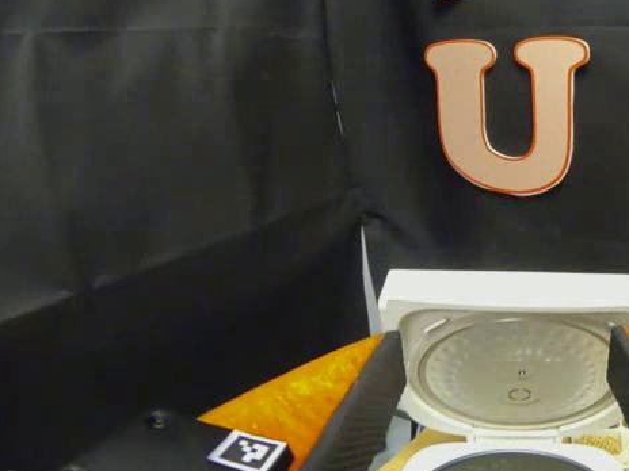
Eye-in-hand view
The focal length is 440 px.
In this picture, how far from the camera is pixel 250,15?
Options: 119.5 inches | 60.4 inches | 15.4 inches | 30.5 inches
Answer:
30.5 inches
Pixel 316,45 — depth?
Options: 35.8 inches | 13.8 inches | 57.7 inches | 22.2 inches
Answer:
35.8 inches
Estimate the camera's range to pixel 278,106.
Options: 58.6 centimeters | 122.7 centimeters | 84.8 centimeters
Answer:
84.8 centimeters
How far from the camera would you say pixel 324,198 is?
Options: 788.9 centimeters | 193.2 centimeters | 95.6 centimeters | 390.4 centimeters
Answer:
95.6 centimeters
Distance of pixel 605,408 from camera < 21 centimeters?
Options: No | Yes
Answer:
No
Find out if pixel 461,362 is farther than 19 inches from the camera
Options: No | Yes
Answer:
No
